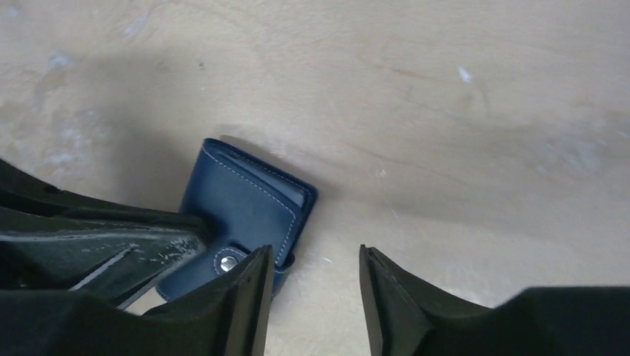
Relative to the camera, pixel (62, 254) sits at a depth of 151 mm.
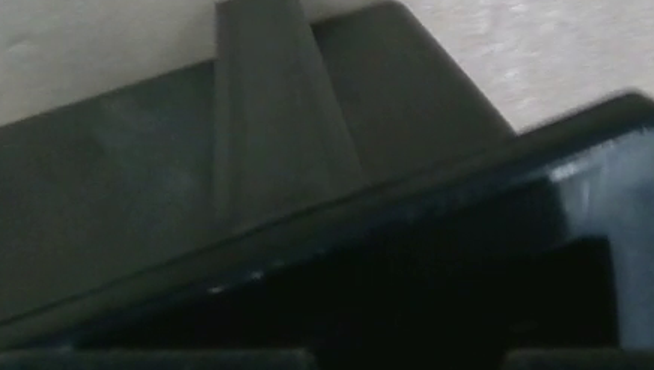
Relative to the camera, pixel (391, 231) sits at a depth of 57 mm.
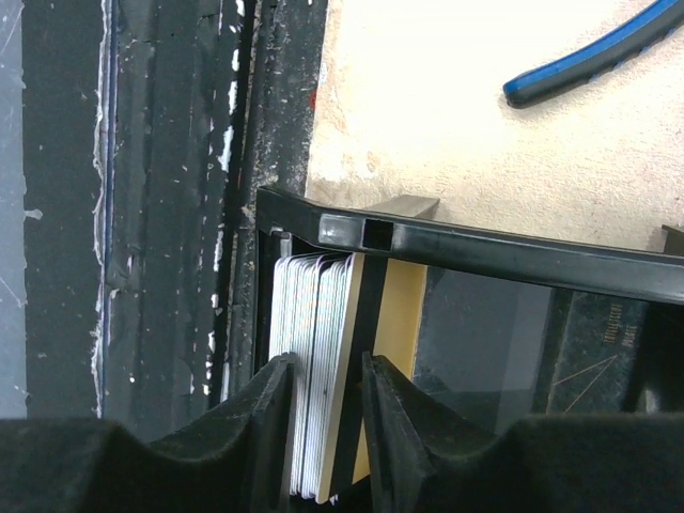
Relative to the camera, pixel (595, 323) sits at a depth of 172 mm.
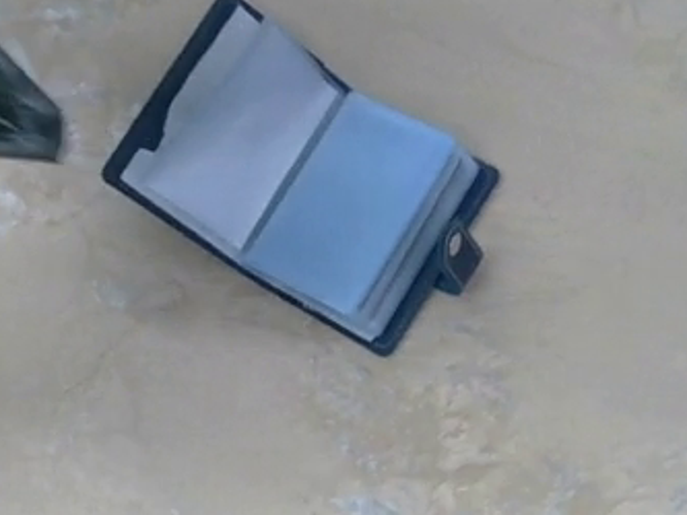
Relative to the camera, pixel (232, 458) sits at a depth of 399 mm.
